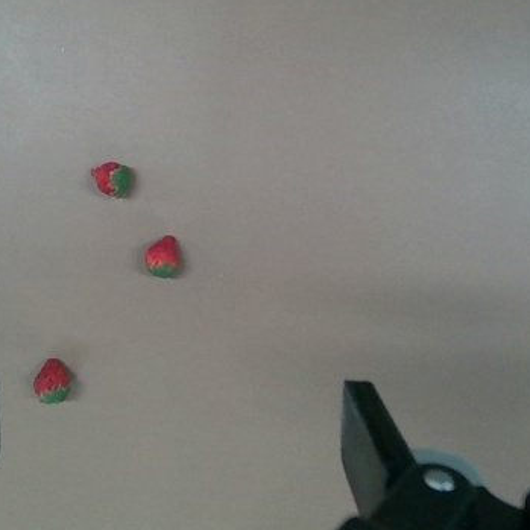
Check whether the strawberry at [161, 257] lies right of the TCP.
Nope.
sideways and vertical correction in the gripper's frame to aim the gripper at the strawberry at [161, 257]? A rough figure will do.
Left by 3cm and down by 5cm.
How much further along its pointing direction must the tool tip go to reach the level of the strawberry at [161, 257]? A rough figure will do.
36cm.
